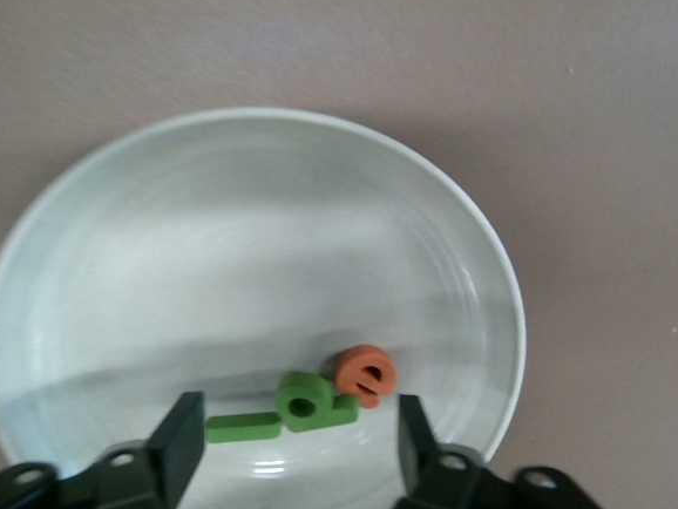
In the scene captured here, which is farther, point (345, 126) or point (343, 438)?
point (343, 438)

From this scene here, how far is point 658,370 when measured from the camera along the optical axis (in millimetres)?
217

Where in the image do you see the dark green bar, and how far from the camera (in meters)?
[243,427], 0.191 meters

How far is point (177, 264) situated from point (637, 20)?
197mm

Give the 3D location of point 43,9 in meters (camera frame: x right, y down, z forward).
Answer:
(-0.098, -0.081, 0.147)

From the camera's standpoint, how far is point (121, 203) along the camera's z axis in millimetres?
159

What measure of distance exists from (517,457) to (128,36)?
247 mm

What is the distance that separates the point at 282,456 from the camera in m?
0.20

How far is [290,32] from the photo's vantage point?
0.515 feet

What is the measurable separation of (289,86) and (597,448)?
22.5 cm

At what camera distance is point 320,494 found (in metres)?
0.21

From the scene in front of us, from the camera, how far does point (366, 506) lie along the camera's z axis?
8.08 inches

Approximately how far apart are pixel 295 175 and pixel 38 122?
92 mm

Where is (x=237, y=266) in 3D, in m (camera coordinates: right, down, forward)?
(-0.040, 0.005, 0.176)

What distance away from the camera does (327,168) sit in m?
0.16

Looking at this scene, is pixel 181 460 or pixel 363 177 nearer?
pixel 181 460

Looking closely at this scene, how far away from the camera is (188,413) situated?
0.457 ft

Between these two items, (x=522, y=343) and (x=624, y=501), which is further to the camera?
(x=624, y=501)
